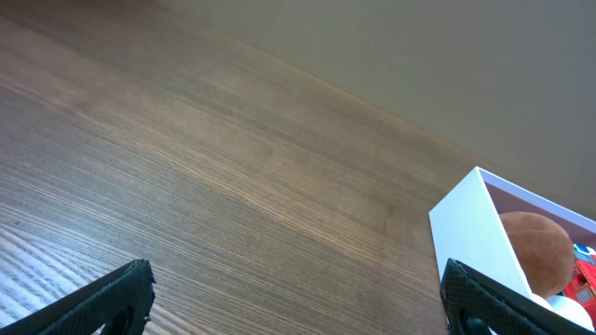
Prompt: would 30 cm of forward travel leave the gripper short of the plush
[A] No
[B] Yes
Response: A

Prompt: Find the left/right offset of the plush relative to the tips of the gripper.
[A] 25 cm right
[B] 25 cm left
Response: A

